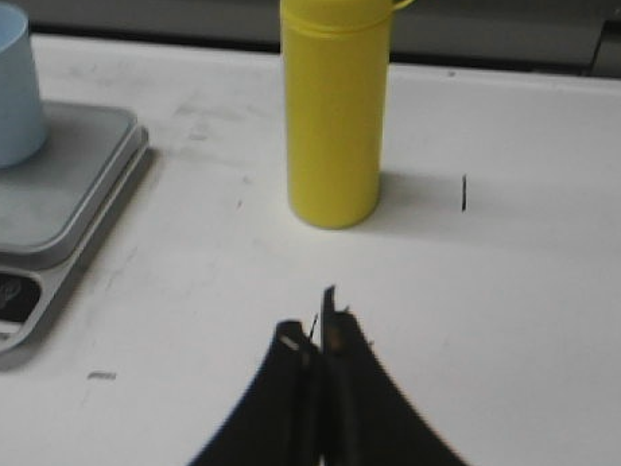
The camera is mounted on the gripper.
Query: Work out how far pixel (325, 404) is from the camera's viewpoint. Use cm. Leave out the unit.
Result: 9.6
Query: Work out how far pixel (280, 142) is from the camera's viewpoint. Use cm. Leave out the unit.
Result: 51.5
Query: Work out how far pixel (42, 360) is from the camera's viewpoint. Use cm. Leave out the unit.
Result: 37.5
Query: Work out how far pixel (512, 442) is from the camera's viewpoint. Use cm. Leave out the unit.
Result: 33.7
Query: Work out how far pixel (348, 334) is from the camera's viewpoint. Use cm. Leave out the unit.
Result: 10.5
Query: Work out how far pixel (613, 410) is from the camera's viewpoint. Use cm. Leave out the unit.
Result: 34.8
